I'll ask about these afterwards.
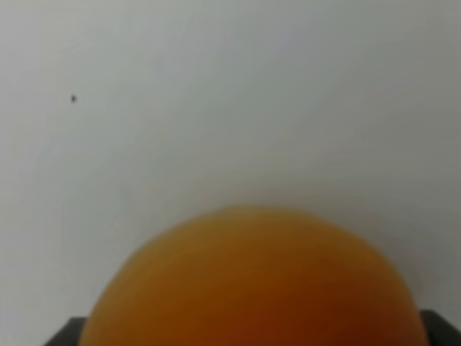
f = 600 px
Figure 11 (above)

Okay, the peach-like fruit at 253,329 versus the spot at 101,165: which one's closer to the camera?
Comparing the peach-like fruit at 253,329 with the spot at 101,165, the nearer to the camera is the peach-like fruit at 253,329.

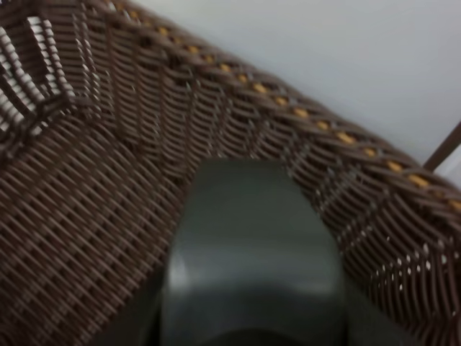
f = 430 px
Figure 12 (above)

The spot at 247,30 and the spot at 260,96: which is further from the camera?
Comparing the spot at 247,30 with the spot at 260,96, the object at greater depth is the spot at 247,30.

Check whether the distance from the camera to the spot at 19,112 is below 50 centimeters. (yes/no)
yes

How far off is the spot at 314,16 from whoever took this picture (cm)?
From where the picture was taken, the spot at 314,16 is about 24 centimeters away.

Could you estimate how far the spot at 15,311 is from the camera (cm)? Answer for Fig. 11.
From the lens, the spot at 15,311 is about 15 centimeters away.

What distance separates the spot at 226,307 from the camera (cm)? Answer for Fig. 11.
Relative to the camera, the spot at 226,307 sits at a depth of 9 centimeters.

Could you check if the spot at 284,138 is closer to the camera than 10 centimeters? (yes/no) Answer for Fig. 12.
no

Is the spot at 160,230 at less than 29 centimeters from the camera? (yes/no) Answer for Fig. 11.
yes

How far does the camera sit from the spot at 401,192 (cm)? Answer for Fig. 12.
The photo places the spot at 401,192 at a depth of 20 centimeters.

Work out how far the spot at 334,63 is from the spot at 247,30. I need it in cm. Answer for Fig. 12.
The spot at 247,30 lies at a distance from the spot at 334,63 of about 6 centimeters.

